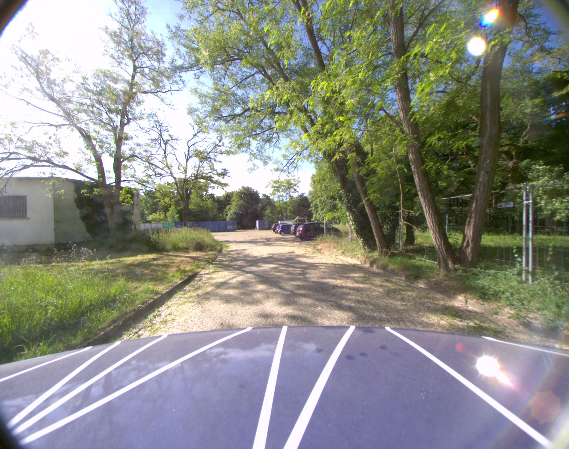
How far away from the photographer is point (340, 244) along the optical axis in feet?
35.3

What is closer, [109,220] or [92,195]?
[92,195]

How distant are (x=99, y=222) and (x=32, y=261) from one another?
578 centimetres

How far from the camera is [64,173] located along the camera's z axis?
9.61m

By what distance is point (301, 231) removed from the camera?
59.9 feet

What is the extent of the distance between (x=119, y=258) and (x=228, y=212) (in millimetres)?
53857

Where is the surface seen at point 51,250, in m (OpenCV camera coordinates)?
(-14.19, 1.44, 12.11)

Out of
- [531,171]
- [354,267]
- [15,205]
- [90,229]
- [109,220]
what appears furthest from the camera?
[531,171]

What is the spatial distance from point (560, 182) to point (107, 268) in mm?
28794

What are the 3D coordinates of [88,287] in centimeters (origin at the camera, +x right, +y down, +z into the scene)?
(-367, 113, 372)

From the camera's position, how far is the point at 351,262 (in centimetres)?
842

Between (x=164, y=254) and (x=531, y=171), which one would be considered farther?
(x=531, y=171)

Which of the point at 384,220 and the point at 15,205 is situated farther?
the point at 15,205

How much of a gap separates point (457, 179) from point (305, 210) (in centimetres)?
5192

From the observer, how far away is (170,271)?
7.38 m

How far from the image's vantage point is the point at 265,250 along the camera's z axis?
43.0 ft

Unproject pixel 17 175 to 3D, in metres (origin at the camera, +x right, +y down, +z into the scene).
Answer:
(-14.15, -2.68, 10.55)

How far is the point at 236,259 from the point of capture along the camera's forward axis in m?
10.1

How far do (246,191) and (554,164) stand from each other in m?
57.3

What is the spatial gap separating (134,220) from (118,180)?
30.3 feet

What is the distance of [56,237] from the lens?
1222 centimetres

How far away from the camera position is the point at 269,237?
81.5ft

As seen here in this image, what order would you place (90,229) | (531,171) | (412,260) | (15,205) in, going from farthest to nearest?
1. (531,171)
2. (90,229)
3. (15,205)
4. (412,260)
